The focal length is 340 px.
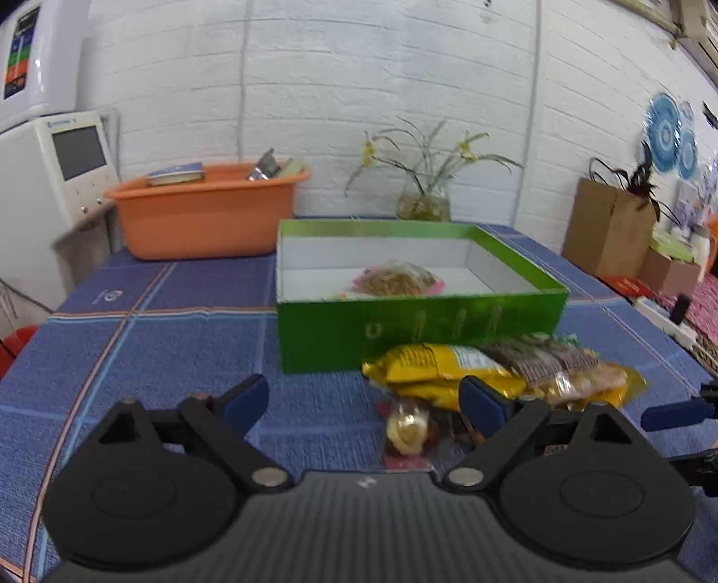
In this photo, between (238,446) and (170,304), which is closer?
(238,446)

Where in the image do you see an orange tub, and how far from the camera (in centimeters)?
(202, 215), 39.5 centimeters

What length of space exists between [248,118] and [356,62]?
24.1 cm

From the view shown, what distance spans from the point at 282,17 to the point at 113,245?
617mm

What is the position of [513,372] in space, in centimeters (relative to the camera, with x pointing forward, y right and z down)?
(20.0, 9.3, 4.8)

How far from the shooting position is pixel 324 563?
0.04 meters

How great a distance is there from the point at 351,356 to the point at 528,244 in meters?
0.56

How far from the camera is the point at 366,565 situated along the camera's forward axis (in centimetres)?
3.8

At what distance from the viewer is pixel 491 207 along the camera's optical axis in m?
0.76

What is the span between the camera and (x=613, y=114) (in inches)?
26.44

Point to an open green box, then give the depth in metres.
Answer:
(418,325), 0.262 metres

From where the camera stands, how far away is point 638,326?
0.38 meters

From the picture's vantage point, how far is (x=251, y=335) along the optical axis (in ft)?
0.98

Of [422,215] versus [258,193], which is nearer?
[258,193]

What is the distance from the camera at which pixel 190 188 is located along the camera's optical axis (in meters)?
0.36

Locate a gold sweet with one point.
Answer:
[406, 431]

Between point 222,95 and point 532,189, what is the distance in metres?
0.75

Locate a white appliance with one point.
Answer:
(54,171)

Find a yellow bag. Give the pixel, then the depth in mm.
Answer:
(431, 363), 190 mm

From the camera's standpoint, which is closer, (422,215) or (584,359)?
(584,359)

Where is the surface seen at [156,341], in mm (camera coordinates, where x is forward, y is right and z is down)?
(271, -203, 42)

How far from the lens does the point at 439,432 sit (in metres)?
0.20
